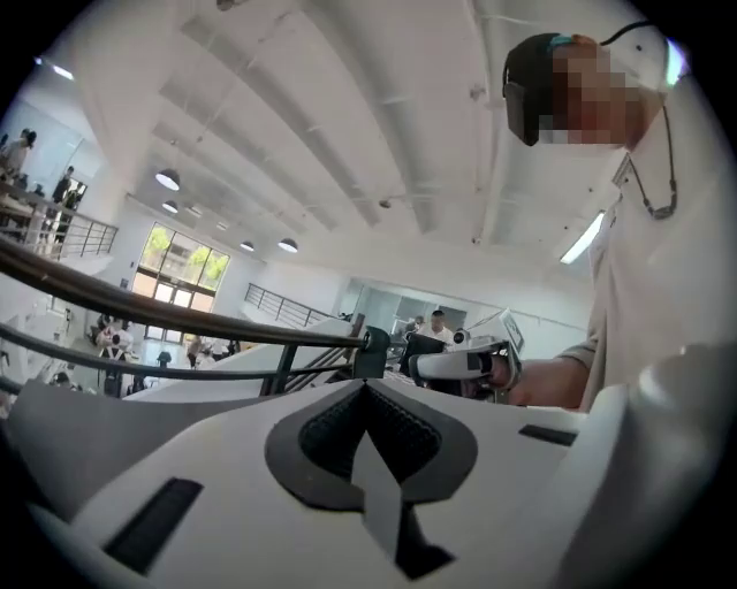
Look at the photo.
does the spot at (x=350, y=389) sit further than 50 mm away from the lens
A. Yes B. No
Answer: A
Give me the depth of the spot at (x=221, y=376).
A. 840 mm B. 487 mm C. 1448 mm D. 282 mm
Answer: B
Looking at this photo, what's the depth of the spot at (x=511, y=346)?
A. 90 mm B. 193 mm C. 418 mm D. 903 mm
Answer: B
